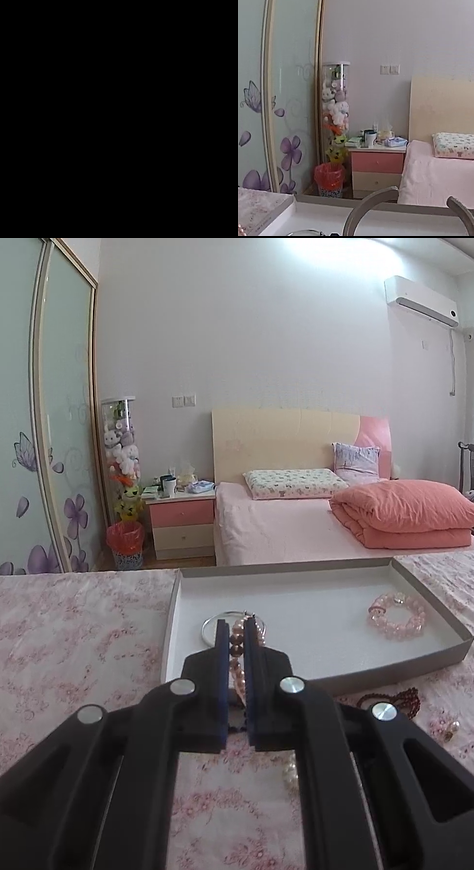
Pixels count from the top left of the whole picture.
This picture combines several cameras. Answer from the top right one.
> Estimate the true distance between pixel (327, 110) and pixel (328, 126).
A) 14 centimetres B) 73 centimetres C) 42 centimetres D) 25 centimetres
A
> What's the z-distance of pixel (328, 126) from the camera?
A) 160 centimetres B) 328 centimetres C) 229 centimetres D) 112 centimetres
C
> Tell me which of pixel (240, 127) and pixel (454, 122) is more distant from the lens.
A) pixel (454, 122) B) pixel (240, 127)
A
> How far off is pixel (327, 110) from whoever took this picture?
A) 84 centimetres B) 138 centimetres C) 227 centimetres
C
> So how far away from us is pixel (446, 127) in this picture?
A) 213 centimetres B) 434 centimetres
A
> What's the z-distance of pixel (355, 122) from the camera?
A) 50 centimetres B) 84 centimetres C) 143 centimetres D) 242 centimetres
D
> What's the distance from my viewpoint to pixel (473, 63)?
A) 565 centimetres B) 209 centimetres C) 344 centimetres
B
